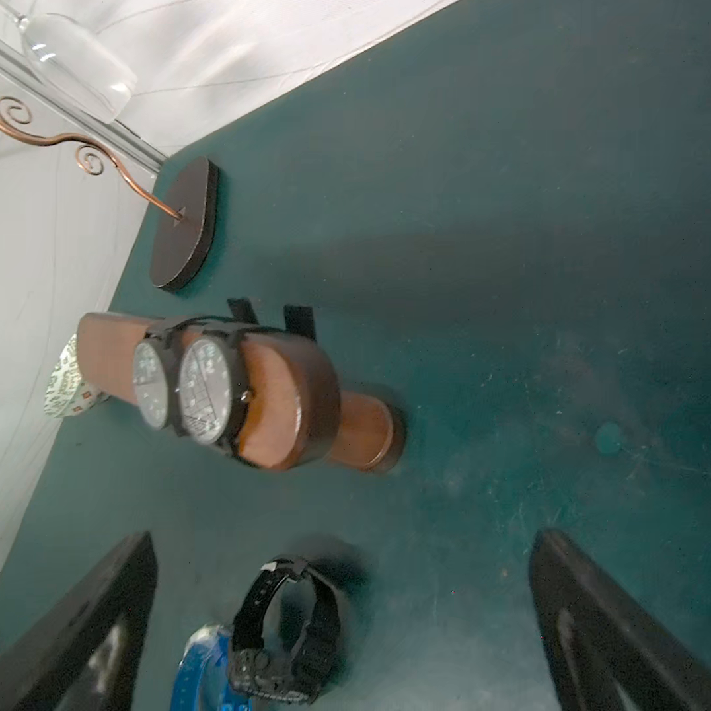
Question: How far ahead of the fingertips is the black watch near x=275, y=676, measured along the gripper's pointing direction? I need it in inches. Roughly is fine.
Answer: About 3 in.

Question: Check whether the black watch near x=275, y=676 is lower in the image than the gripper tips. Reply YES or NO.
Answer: YES.

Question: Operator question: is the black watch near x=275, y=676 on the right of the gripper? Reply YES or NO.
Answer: NO.

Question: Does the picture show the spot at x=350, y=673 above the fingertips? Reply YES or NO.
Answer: NO.

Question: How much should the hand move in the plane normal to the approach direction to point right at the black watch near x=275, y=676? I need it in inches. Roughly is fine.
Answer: Left: 1 in / down: 8 in.

